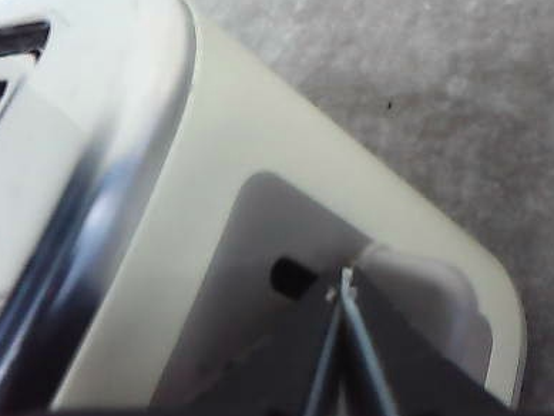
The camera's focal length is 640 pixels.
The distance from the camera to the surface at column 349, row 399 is 119 mm.
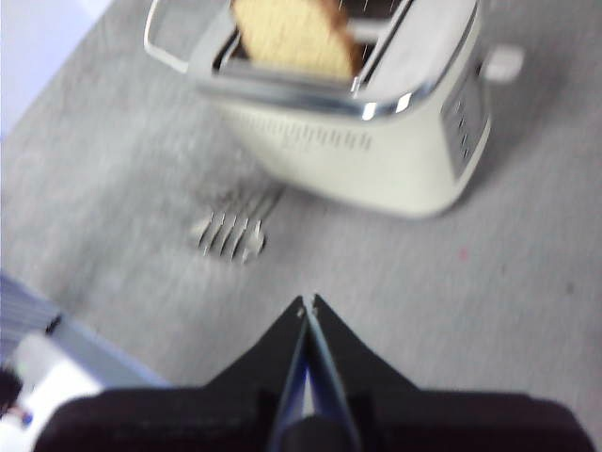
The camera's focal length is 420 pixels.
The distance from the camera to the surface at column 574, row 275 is 361 mm.
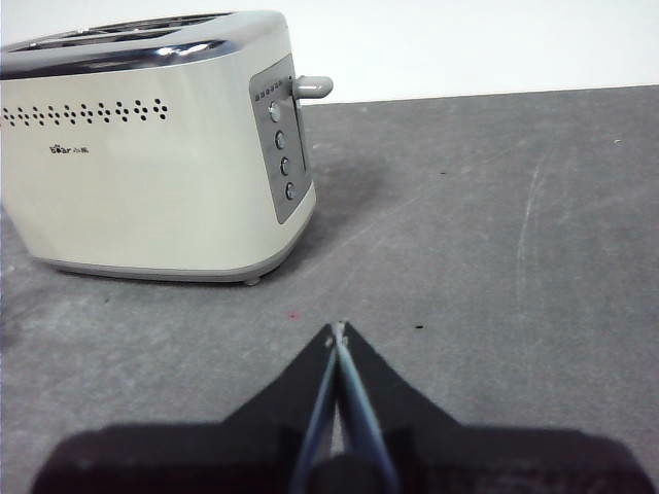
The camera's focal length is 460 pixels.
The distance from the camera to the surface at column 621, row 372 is 258 mm.
